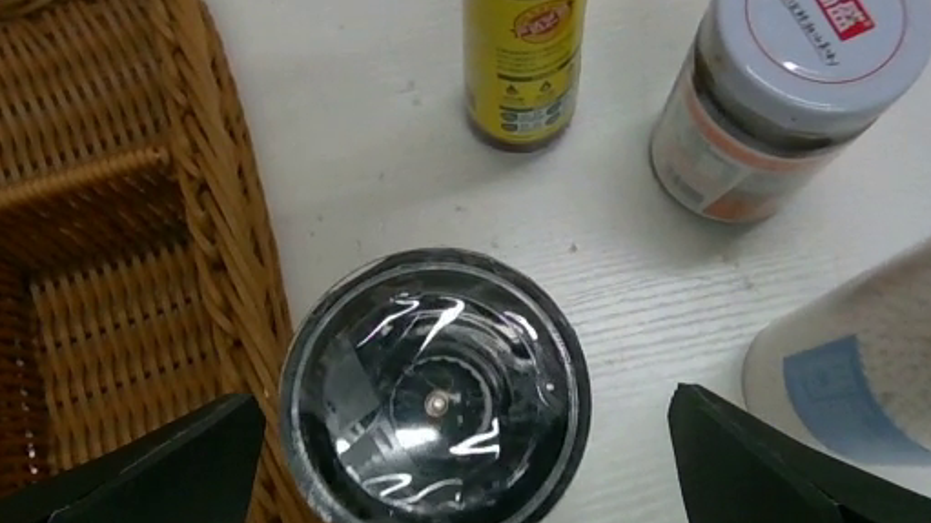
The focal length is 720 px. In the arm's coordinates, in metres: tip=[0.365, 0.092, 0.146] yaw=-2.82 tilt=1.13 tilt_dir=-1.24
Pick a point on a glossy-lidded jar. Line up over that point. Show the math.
Glossy-lidded jar: pixel (434, 401)
Where the gripper would land: (463, 405)
Offset right in the picture ~ -0.005 m
Offset up in the picture ~ 0.001 m
Picture right, in the arm's axes = (cos(yaw), sin(yaw)) = (cos(-2.82), sin(-2.82)) = (-0.949, -0.316)
Picture up, in the arm's axes = (-sin(yaw), cos(yaw)) = (0.316, -0.949)
Move = offset right * picture right + offset up * picture up = -0.005 * (-0.949, -0.316) + 0.001 * (0.316, -0.949) = (0.005, 0.001) m
Target = tip + move = (0.365, 0.092) + (0.005, 0.001) = (0.370, 0.093) m
Distance to move = sqrt(0.005**2 + 0.001**2) = 0.005 m
Lined up to begin with (within 0.02 m)? 0.005 < 0.02, so yes
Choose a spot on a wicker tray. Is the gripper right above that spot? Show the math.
Wicker tray: pixel (219, 108)
Where the gripper would land: (463, 405)
Offset right in the picture ~ -0.084 m
Offset up in the picture ~ 0.106 m
Picture right, in the arm's axes = (cos(yaw), sin(yaw)) = (cos(-2.82), sin(-2.82)) = (-0.949, -0.316)
Picture up, in the arm's axes = (-sin(yaw), cos(yaw)) = (0.316, -0.949)
Move = offset right * picture right + offset up * picture up = -0.084 * (-0.949, -0.316) + 0.106 * (0.316, -0.949) = (0.113, -0.074) m
Target = tip + move = (0.365, 0.092) + (0.113, -0.074) = (0.478, 0.018) m
Distance to move = sqrt(0.113**2 + (-0.074)**2) = 0.135 m
Lined up (within 0.02 m)? 0.135 >= 0.02, so no
